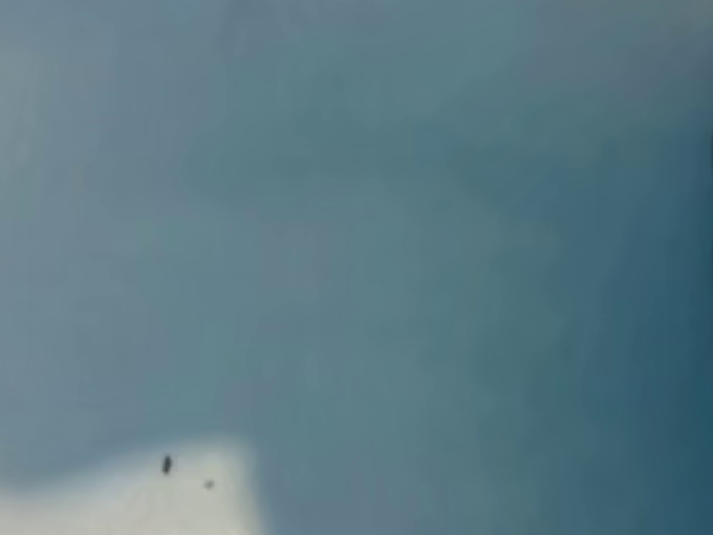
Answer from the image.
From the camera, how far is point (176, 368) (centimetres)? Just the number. 11.8
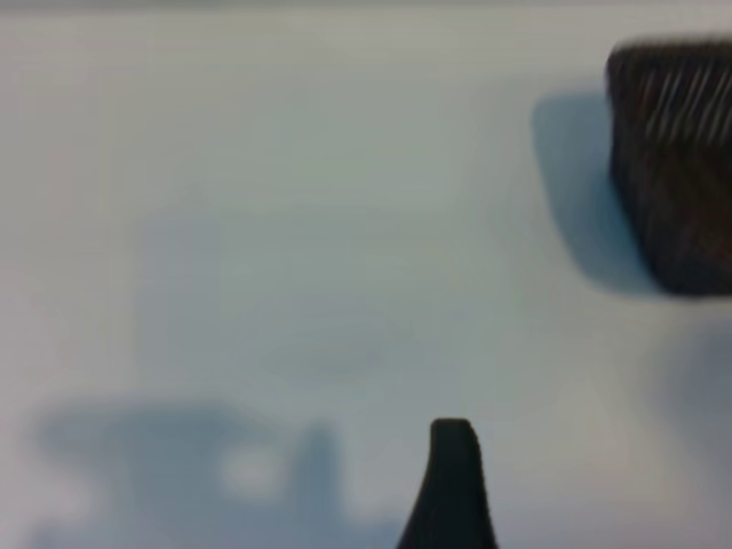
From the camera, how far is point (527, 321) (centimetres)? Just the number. 39.0
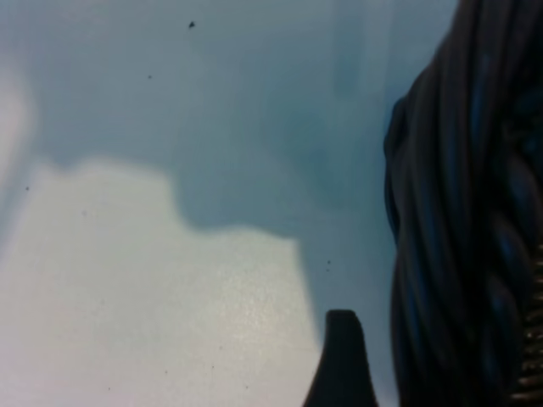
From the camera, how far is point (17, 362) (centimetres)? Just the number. 13.9
